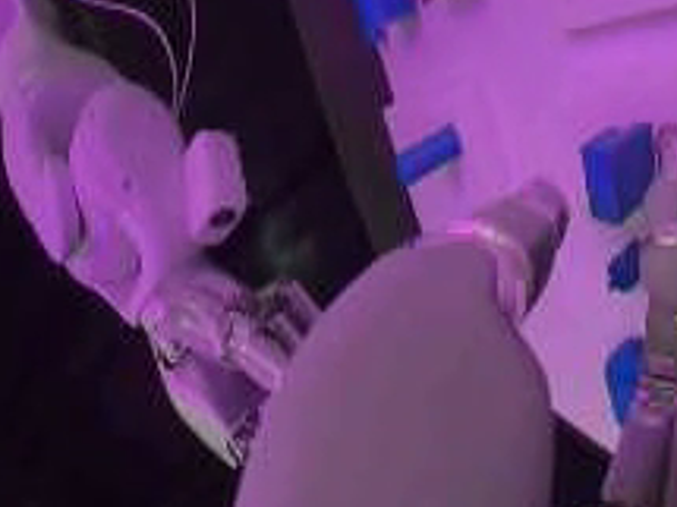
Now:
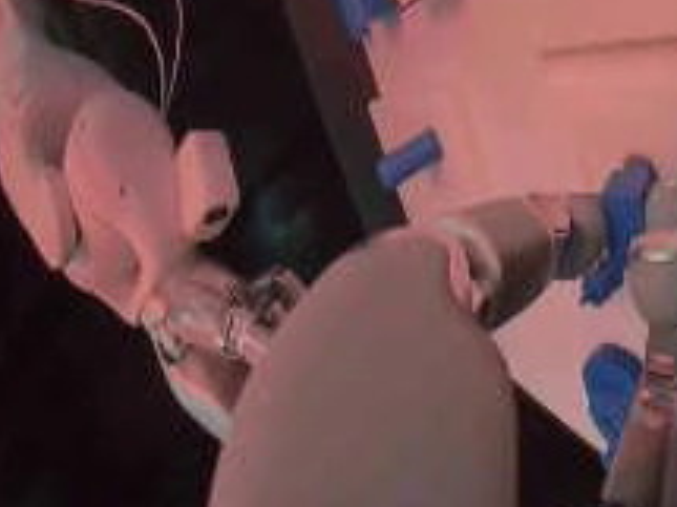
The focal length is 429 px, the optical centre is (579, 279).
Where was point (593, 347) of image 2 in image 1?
[617, 343]
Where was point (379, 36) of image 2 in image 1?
[396, 37]
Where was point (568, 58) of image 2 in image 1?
[597, 36]
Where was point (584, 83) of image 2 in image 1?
[613, 60]
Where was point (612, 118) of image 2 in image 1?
[642, 92]
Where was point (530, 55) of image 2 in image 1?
[557, 37]
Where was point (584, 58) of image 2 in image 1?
[613, 34]
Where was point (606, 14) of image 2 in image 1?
out of view
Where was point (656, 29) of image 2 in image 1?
out of view
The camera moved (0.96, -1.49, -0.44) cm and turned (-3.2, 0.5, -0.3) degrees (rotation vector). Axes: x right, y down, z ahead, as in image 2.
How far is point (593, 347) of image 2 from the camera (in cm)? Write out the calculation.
Same point in image 1: (617, 343)
Lens distortion: too large to triangulate
Estimated depth ≈ 23.1 cm
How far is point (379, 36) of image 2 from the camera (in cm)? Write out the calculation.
Same point in image 1: (396, 37)
Lens distortion: too large to triangulate
Estimated depth ≈ 25.5 cm
